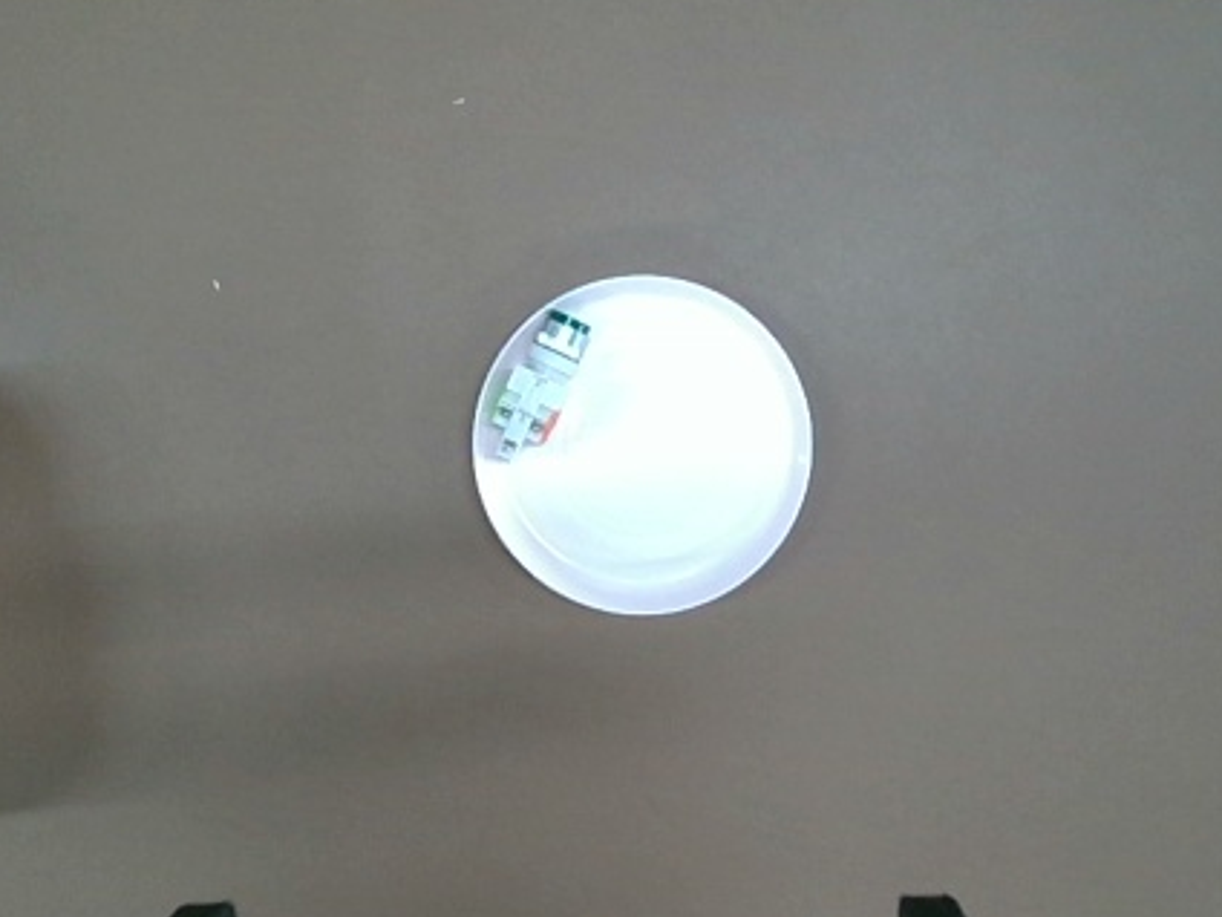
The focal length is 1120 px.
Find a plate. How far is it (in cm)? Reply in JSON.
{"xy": [667, 483], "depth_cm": 62.1}
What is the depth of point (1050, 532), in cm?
62.6
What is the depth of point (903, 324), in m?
0.61
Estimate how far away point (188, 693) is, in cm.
64.2
